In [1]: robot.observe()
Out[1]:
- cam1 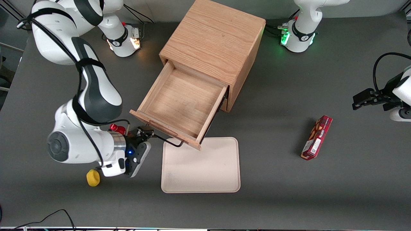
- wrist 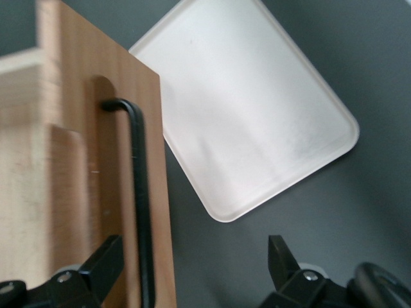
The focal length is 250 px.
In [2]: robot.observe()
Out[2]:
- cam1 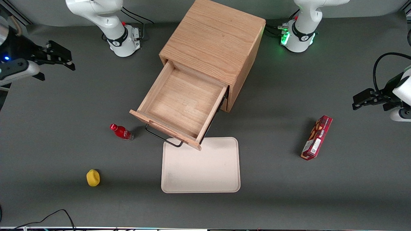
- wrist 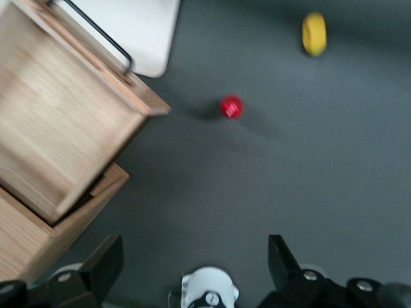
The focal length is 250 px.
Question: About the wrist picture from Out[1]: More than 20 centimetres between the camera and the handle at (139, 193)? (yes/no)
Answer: no

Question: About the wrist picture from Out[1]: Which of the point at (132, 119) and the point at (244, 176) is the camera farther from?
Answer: Farther: the point at (244, 176)

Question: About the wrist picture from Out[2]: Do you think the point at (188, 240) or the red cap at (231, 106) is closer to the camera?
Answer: The red cap at (231, 106), it seems.

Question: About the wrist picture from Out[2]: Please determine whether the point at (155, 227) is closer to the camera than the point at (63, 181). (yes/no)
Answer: no

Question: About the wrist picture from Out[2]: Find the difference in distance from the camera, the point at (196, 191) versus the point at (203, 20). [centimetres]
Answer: I'd say 11.4 centimetres.

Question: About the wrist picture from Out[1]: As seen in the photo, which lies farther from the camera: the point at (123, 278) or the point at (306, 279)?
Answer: Probably the point at (123, 278).

